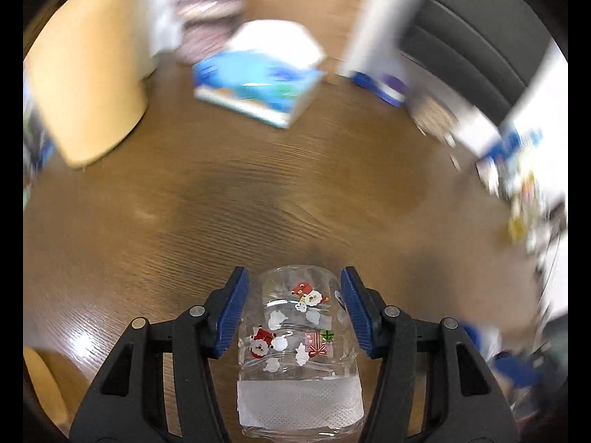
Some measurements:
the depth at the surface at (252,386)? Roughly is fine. Approximately 3 inches.
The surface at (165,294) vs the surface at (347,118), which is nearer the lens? The surface at (165,294).
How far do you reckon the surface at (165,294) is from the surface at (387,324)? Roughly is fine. Approximately 6 inches.
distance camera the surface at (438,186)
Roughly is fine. Approximately 11 inches.
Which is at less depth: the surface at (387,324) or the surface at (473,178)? The surface at (387,324).
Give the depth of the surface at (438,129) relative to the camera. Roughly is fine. Approximately 13 inches.
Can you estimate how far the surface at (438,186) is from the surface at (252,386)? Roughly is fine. Approximately 13 inches.
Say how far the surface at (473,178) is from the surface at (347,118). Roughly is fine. Approximately 13 inches.
